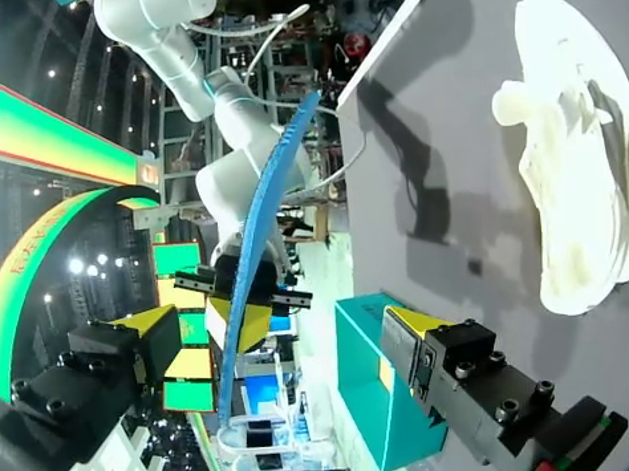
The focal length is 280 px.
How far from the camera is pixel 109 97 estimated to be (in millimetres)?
4470

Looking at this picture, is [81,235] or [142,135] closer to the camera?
[81,235]

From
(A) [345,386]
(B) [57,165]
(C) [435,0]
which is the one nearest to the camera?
(C) [435,0]

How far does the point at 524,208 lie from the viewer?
27.5cm

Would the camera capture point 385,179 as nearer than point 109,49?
Yes

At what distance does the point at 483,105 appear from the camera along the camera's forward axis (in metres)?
0.31

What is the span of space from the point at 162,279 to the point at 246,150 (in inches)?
273.98

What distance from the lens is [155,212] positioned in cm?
638.3

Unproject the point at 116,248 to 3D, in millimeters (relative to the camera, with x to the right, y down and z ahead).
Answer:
(-4460, 403, 5226)

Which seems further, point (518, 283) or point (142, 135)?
point (142, 135)

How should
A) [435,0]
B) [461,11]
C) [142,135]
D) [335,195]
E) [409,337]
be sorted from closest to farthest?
[409,337] < [461,11] < [435,0] < [335,195] < [142,135]

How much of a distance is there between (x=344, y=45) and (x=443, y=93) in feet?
8.04

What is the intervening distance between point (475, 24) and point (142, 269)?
297.82 inches

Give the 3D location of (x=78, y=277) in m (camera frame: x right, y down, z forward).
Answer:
(-4.485, 0.955, 3.972)

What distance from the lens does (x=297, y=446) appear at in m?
4.60

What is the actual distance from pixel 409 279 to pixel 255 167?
1.359ft

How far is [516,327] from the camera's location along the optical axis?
0.29 metres

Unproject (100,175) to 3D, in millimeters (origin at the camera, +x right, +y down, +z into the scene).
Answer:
(-4332, -1123, 4396)

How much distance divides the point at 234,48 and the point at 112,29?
2520 millimetres

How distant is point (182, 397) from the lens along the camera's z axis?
572.7cm

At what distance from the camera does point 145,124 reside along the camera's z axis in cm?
574.1

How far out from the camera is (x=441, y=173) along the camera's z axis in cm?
44.6

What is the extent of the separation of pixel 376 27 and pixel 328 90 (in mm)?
818
